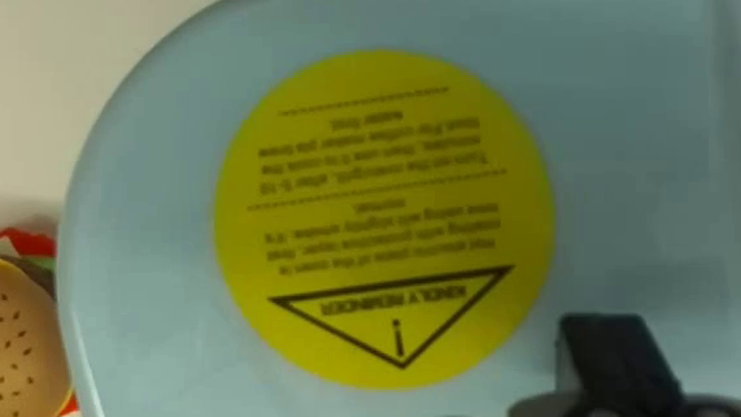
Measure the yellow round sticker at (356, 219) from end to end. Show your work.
Physical size ≈ 6.5 cm
Edges: (214, 219), (553, 219)
Size in the image = 553 − 214 = 339 px
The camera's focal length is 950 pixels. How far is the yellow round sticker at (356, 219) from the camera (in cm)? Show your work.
Distance = focal length × physical size / size in the image = 950 × 6.5 / 339 = 18.2 cm
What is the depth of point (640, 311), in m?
0.18
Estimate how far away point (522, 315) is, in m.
0.18
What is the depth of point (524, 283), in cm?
18.1
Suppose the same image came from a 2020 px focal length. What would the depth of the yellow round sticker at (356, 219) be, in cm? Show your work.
Distance = focal length × physical size / size in the image = 2020 × 6.5 / 339 = 38.7 cm
